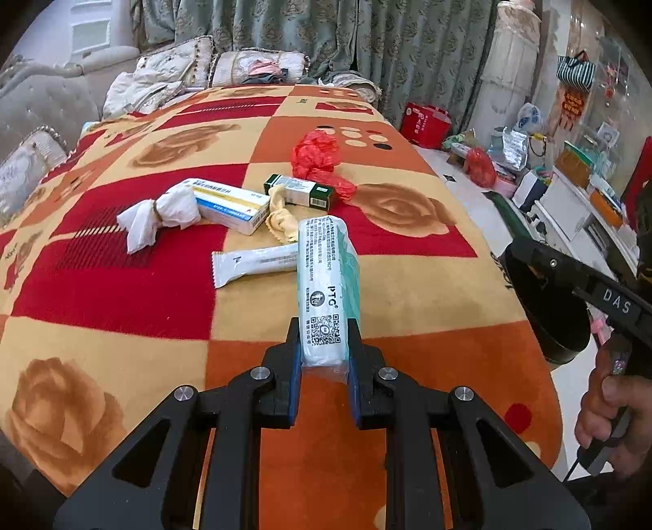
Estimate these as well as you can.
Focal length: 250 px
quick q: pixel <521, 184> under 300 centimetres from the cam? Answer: Yes
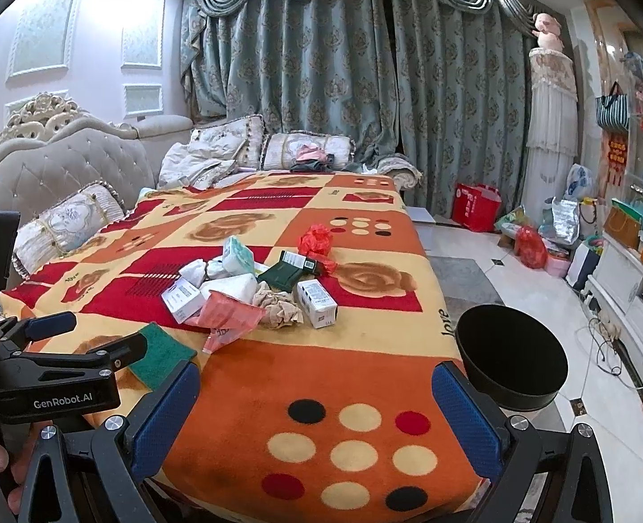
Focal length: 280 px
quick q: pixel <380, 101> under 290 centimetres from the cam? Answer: Yes
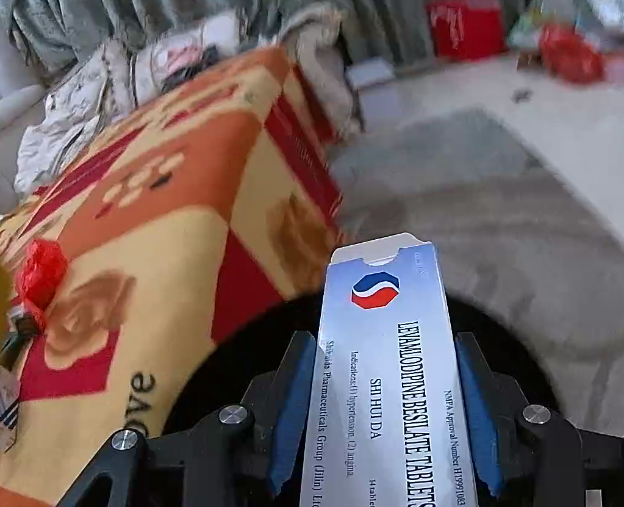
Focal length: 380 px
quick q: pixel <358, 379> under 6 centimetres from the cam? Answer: No
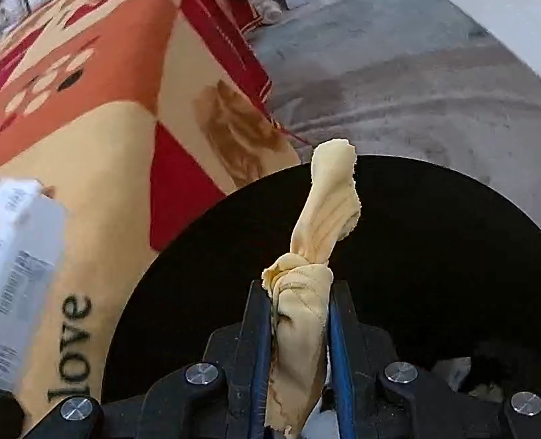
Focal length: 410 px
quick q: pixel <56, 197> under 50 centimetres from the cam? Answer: Yes
